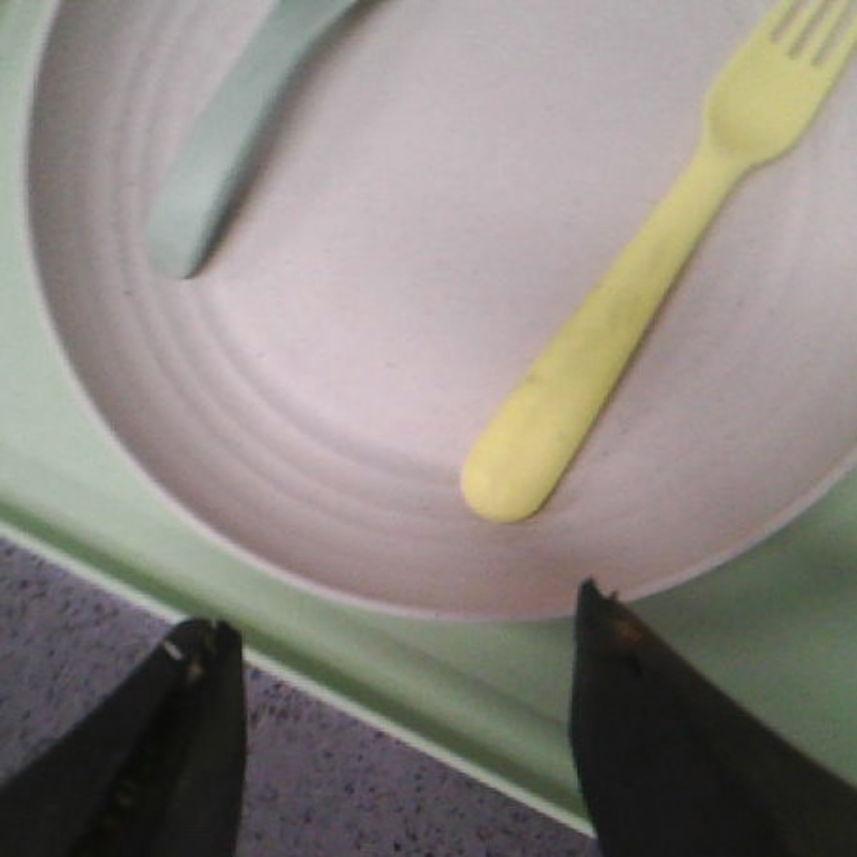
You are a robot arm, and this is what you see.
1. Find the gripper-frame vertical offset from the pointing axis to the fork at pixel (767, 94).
up 6.7 centimeters
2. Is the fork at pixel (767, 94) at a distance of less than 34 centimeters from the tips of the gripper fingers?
yes
